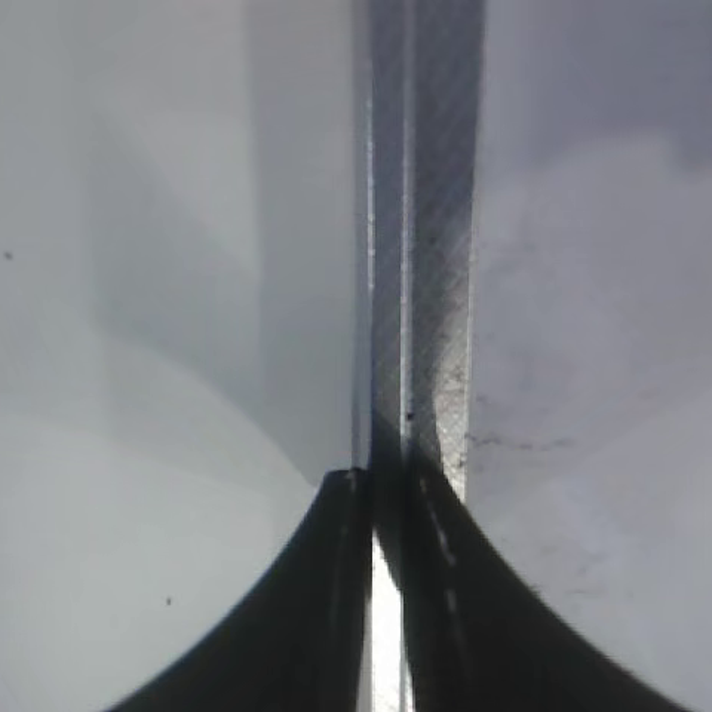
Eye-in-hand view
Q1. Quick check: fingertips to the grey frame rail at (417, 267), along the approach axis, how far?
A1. That'd be 1 centimetre.

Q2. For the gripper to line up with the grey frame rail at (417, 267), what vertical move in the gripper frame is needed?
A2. 4 centimetres up.

